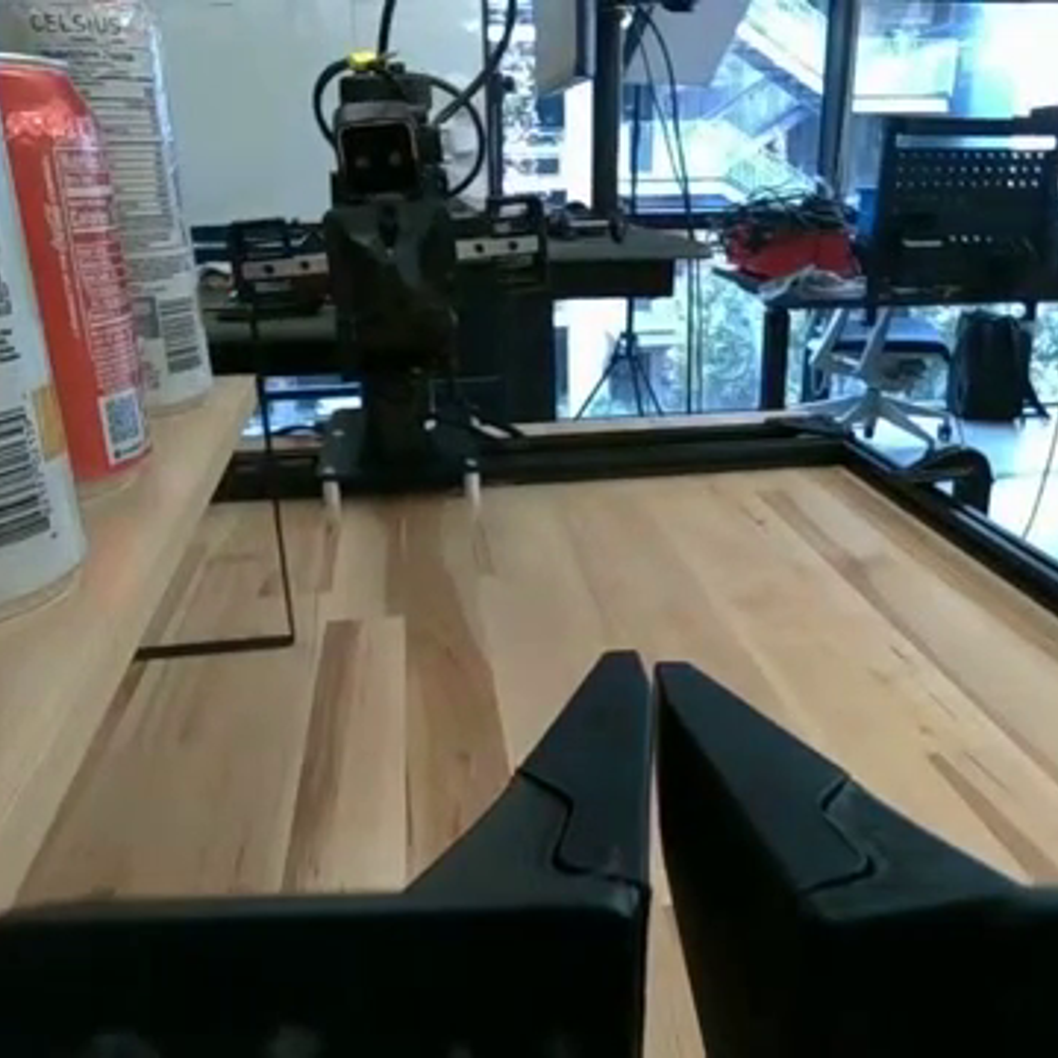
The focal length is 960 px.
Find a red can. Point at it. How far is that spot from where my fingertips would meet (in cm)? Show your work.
Where the fingertips would meet: pixel (671, 691), depth ≈ 10.9 cm
Red can: pixel (54, 145), depth ≈ 25.6 cm
Ahead = object depth - fingertip depth = 25.6 - 10.9 = 14.7 cm
Right of the fingertips ≈ -15.3 cm
Down from the fingertips ≈ -12.3 cm
Straight-line distance = √(ahead² + right² + down²) = √(14.7² + (-15.3)² + (-12.3)²) = 24.5 cm
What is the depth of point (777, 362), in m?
2.83
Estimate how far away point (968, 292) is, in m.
2.45
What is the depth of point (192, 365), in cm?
39.2
